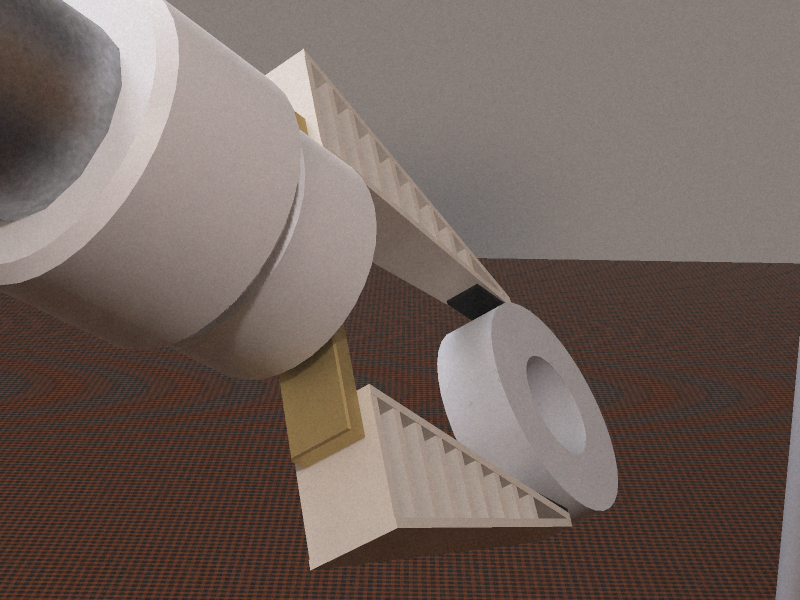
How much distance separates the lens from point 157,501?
2396 millimetres

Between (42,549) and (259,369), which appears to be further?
(42,549)

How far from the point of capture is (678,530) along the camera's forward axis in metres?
2.310

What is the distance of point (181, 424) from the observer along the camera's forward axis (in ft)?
9.104

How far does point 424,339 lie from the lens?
133.43 inches

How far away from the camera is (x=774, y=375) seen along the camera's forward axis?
314.8cm

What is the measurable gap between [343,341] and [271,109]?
2.40 inches

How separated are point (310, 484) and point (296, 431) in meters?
0.012

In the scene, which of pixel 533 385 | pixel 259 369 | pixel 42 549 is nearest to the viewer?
pixel 259 369

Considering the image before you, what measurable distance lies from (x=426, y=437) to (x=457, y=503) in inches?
0.69

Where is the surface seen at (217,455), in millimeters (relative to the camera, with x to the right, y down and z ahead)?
(-347, 296, 2612)

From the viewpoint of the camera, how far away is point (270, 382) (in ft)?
9.989

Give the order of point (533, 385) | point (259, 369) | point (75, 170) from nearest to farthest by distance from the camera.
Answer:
point (75, 170) → point (259, 369) → point (533, 385)

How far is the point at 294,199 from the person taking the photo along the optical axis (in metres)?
0.290

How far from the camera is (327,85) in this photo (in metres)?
0.372

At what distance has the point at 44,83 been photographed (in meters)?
0.247

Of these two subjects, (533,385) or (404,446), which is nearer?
(404,446)

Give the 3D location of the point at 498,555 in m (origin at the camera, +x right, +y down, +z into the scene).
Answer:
(0.158, 0.410, 2.206)

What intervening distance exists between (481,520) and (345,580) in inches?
71.88

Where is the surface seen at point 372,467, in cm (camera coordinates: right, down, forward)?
(-0.6, 3.6, 29.9)

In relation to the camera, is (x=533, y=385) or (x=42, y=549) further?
(x=42, y=549)

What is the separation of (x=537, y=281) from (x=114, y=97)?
3.750 metres

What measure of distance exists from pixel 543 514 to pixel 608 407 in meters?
2.575
